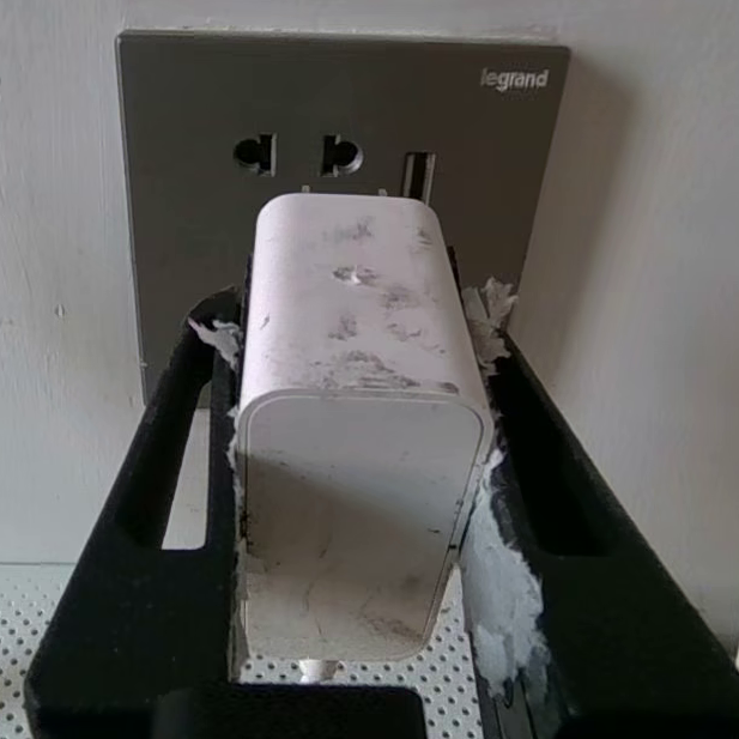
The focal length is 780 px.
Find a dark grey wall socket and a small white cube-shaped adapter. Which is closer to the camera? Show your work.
Dark grey wall socket: at (262, 114), depth ≈ 15.3 cm
Small white cube-shaped adapter: at (363, 443), depth ≈ 8.9 cm
Depths: 8.9 < 15.3
Closer: small white cube-shaped adapter
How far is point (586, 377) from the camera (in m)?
0.191
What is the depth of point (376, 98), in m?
0.151
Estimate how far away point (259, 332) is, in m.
0.095
